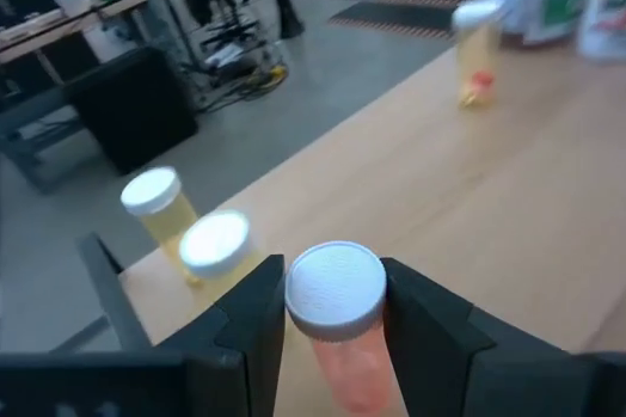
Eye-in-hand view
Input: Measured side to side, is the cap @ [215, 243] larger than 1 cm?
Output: Yes
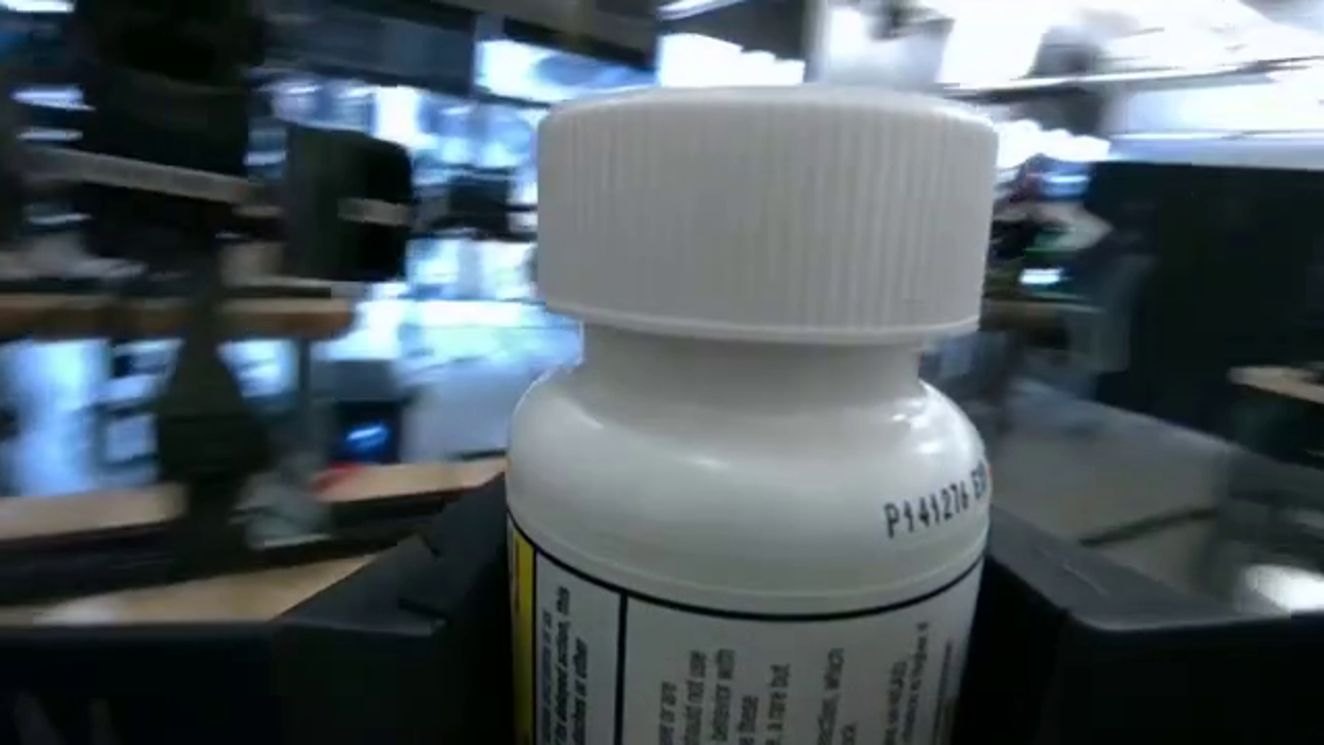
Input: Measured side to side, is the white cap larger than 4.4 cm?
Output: No
